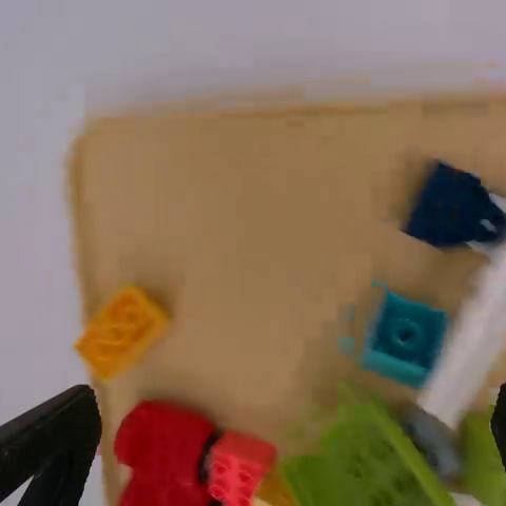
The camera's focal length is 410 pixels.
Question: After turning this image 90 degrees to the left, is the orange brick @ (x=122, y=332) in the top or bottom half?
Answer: Bottom.

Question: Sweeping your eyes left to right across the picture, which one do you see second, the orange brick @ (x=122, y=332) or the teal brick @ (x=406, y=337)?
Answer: The teal brick.

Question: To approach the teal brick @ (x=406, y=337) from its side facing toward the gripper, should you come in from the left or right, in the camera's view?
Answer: Left.

